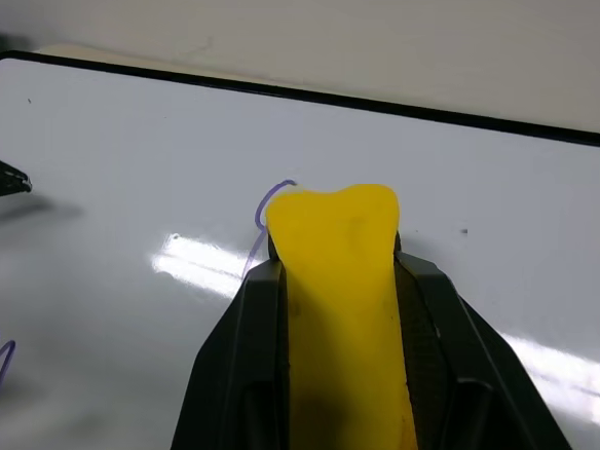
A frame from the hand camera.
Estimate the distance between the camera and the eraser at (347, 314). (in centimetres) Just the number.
9.1
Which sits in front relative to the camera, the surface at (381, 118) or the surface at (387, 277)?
surface at (387, 277)
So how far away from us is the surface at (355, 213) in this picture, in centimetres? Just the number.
10.3
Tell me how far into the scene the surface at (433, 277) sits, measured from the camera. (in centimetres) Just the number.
8.1
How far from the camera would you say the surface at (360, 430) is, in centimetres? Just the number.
8.3
